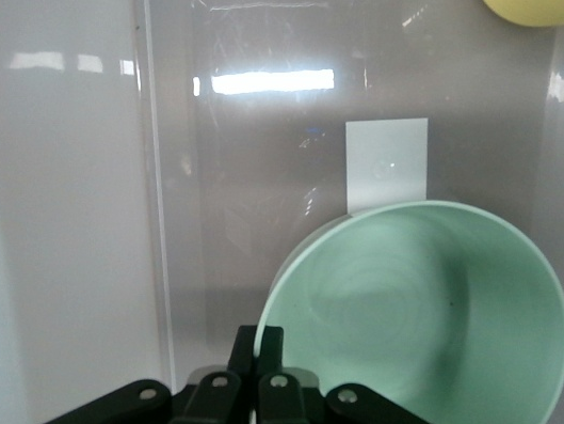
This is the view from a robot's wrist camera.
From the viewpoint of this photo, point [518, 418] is 152 millimetres away.
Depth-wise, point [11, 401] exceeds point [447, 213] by 71 millimetres.
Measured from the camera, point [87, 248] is 202 millimetres away.
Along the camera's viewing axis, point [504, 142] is 176 millimetres out.
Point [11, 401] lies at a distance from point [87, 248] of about 106 millimetres.
